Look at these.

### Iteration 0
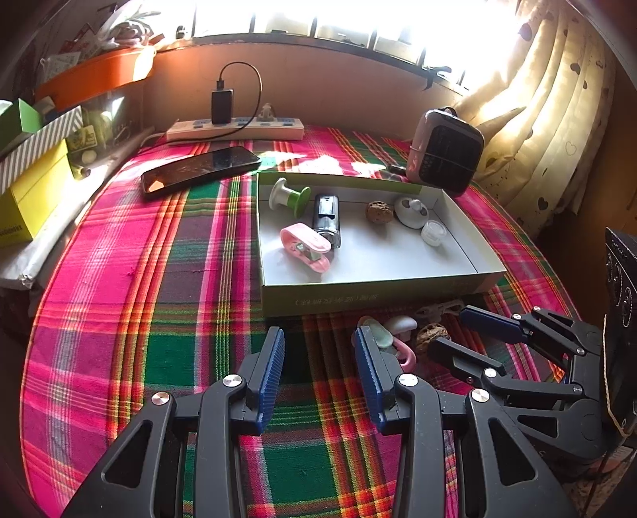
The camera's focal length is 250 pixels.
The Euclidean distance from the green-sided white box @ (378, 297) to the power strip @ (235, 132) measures 36.7 cm.
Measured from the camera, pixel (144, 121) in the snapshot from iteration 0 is 39.3 cm away.
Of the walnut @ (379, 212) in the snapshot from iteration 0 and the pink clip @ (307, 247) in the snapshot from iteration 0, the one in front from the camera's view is the pink clip.

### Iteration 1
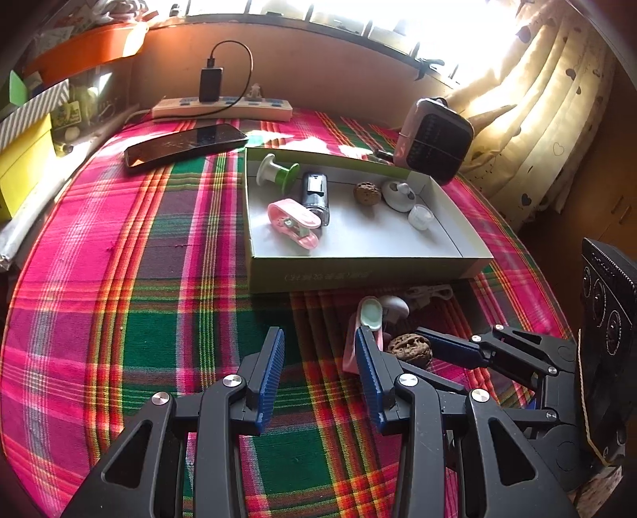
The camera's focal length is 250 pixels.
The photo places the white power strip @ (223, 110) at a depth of 32.5 cm.
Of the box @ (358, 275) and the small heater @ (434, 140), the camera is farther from the small heater.
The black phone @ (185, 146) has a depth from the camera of 23.5 cm.
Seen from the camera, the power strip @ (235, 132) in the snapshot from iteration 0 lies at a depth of 35.6 cm.
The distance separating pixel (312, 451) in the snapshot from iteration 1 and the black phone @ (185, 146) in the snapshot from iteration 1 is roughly 31.8 cm.
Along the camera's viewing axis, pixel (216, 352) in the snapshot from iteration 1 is 12.8 cm out.
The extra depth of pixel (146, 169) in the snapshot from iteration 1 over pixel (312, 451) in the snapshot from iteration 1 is 9.9 cm.
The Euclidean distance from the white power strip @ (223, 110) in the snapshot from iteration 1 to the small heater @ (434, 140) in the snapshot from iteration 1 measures 34.2 cm.
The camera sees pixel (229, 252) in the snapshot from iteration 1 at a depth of 17.3 cm.
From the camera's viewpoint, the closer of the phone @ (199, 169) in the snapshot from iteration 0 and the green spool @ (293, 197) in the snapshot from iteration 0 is the green spool.
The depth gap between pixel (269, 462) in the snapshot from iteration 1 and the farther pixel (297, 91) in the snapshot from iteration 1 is 35.8 cm.
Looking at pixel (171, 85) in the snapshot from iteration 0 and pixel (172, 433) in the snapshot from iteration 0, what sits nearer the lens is pixel (172, 433) in the snapshot from iteration 0.
